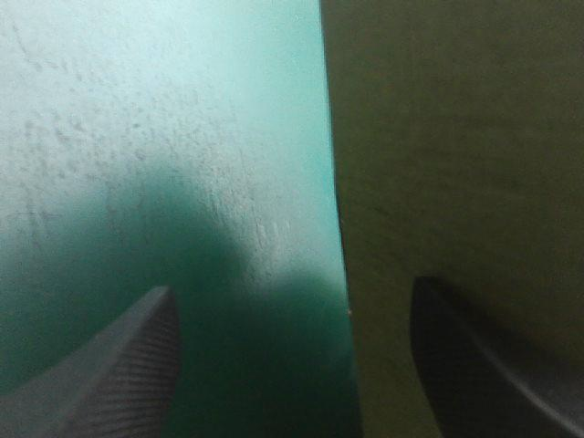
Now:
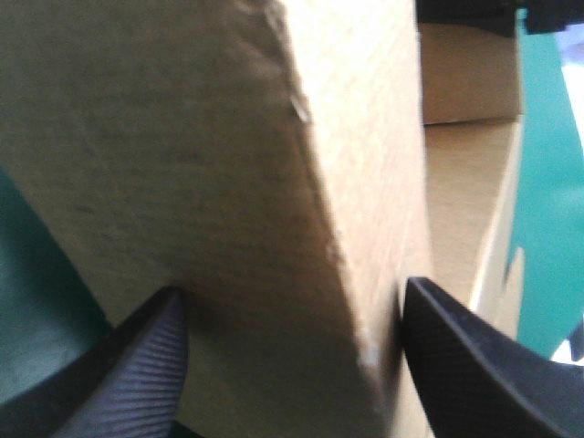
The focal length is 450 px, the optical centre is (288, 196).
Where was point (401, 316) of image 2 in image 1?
on the gripper
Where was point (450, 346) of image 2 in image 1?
on the gripper
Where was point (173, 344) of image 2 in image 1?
on the gripper
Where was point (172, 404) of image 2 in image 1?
on the gripper
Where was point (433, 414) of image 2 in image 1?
on the gripper
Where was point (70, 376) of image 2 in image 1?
on the gripper
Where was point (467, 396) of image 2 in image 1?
on the gripper
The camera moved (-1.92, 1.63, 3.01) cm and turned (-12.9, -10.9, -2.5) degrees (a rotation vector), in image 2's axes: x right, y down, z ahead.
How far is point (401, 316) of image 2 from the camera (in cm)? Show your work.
Same point in image 1: it moves with the camera, so can't triangulate
Depth ≈ 12.4 cm
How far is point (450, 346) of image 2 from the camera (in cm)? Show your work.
Same point in image 1: it moves with the camera, so can't triangulate
Depth ≈ 8.9 cm
